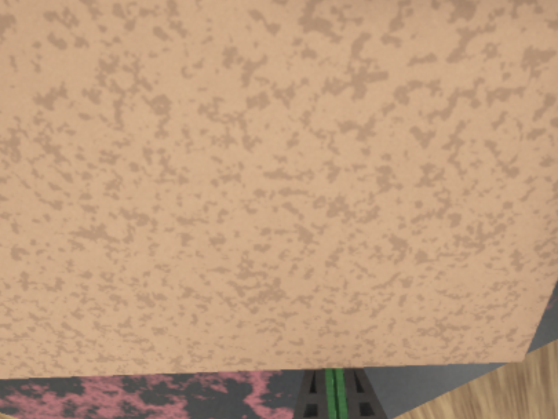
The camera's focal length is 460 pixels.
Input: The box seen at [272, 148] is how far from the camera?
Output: 6.7 centimeters.
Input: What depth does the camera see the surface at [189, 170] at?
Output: 7.0 centimeters.
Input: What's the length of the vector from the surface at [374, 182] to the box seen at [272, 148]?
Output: 1.7 centimeters.
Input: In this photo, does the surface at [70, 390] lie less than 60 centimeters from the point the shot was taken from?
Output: Yes.
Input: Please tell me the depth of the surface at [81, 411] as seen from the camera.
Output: 25.6 centimeters.
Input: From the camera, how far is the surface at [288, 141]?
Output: 6.6 centimeters.
